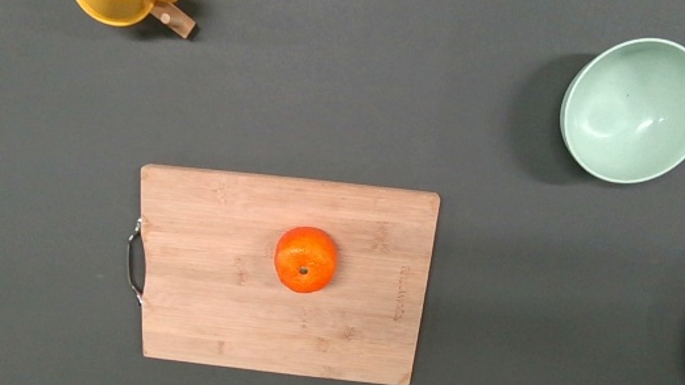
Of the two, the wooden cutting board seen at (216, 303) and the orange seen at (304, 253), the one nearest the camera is the orange.
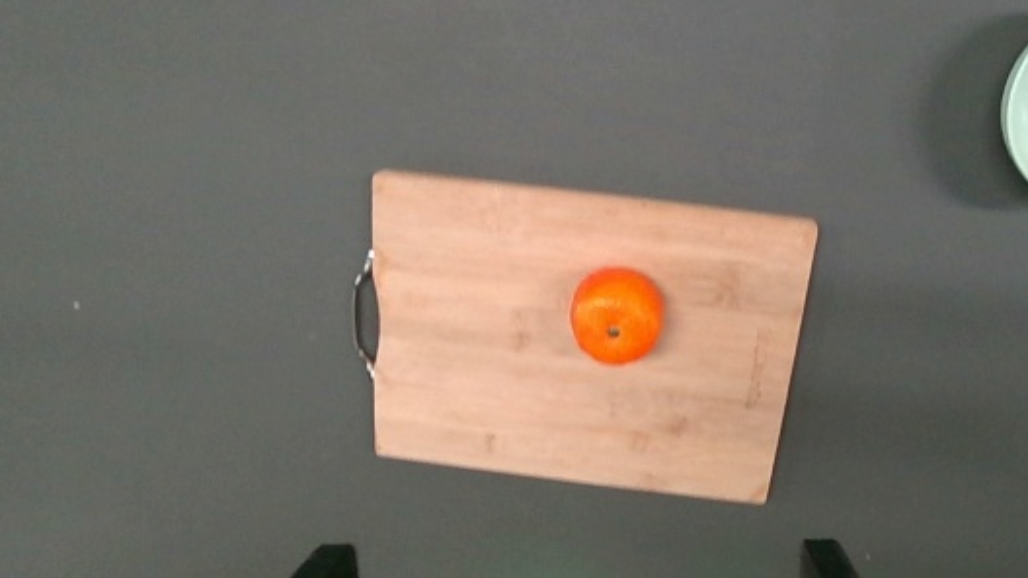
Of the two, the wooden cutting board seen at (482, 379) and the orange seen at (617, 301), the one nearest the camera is the orange.
